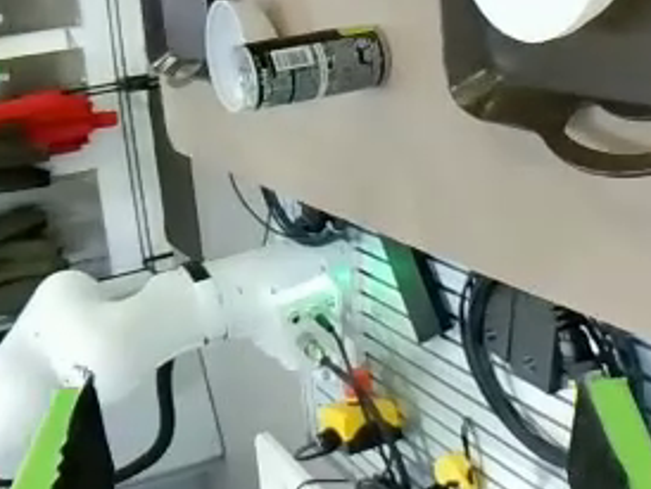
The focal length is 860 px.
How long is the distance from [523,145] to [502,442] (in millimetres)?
474

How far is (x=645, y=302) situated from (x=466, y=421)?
20.36 inches

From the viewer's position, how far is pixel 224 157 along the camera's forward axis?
3.489 ft

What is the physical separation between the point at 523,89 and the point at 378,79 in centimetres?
17.1

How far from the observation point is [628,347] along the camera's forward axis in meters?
0.700

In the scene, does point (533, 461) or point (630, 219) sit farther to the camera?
point (533, 461)

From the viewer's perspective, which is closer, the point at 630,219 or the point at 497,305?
the point at 630,219

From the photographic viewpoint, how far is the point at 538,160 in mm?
525

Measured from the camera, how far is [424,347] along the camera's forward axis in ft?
3.327

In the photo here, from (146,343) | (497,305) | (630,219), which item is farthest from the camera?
(146,343)

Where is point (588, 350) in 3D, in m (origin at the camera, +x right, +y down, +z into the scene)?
(0.226, 0.094, 0.719)

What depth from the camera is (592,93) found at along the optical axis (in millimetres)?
463

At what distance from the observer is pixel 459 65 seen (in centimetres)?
53.5

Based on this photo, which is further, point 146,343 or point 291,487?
point 291,487

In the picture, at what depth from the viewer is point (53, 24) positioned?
417.2cm

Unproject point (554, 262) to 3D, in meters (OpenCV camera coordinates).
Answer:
(0.145, 0.013, 0.535)

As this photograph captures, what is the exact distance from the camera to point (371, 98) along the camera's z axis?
27.44 inches

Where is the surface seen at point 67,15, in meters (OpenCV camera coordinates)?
(-1.328, -1.158, 4.178)

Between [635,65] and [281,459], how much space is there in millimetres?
1109

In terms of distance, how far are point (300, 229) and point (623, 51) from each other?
2.467 feet

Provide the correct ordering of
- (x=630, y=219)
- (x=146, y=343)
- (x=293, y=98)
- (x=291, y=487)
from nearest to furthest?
(x=630, y=219) < (x=293, y=98) < (x=146, y=343) < (x=291, y=487)

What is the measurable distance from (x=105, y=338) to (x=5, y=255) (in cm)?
367.0

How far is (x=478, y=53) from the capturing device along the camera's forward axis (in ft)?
1.745
